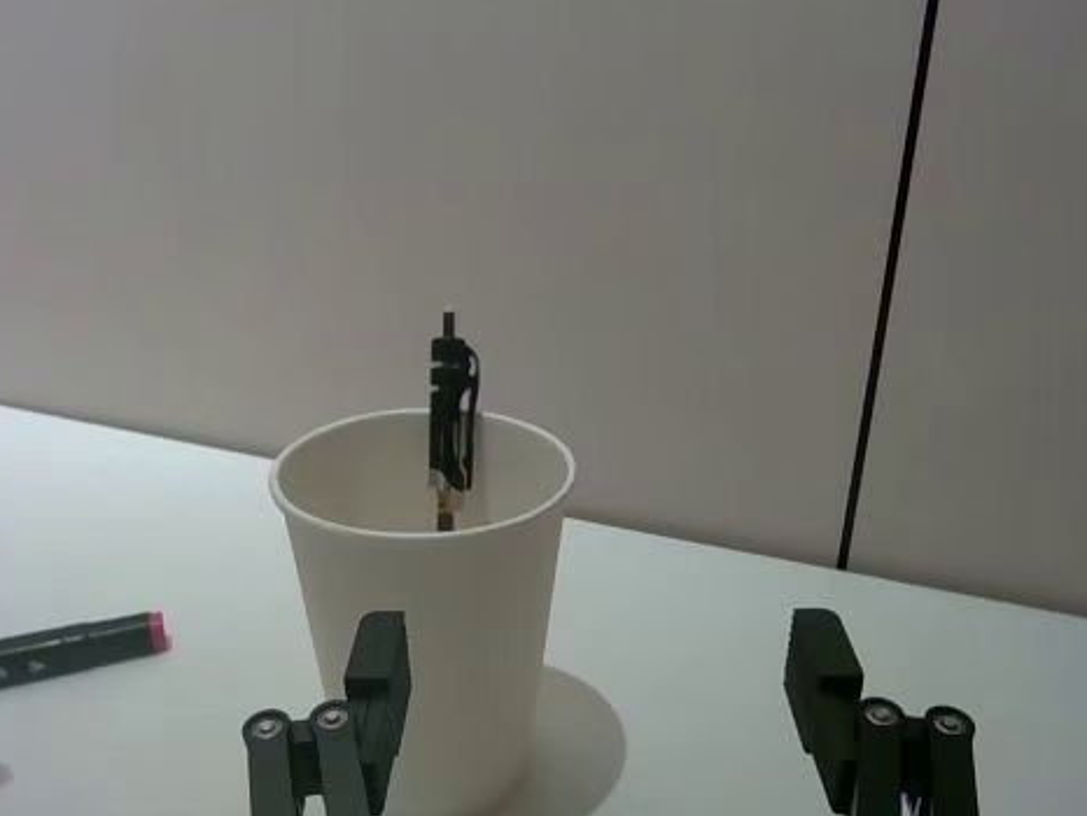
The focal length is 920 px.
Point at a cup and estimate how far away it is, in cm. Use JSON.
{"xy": [423, 609], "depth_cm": 24.2}
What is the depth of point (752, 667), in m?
0.365
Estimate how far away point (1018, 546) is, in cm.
40.7
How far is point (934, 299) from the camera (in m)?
0.380
